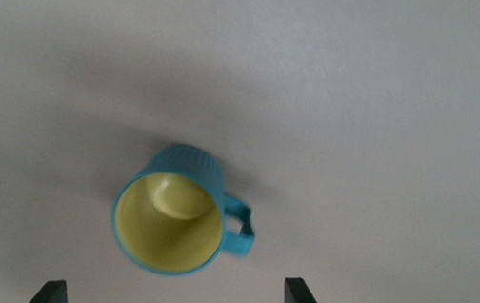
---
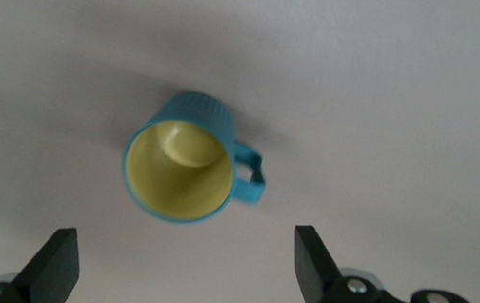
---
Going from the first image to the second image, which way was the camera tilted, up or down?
down

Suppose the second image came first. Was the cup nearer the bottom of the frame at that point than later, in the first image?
no

